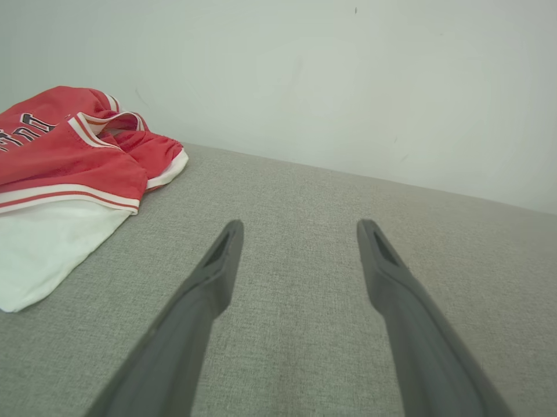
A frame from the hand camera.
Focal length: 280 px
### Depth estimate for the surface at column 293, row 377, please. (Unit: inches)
7 inches

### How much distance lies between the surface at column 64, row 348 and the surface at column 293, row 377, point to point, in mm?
150 millimeters

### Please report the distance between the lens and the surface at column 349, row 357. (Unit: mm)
192 millimeters

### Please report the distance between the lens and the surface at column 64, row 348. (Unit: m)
0.18 meters

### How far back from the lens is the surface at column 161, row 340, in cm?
6 centimeters

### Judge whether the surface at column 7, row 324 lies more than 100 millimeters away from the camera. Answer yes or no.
yes

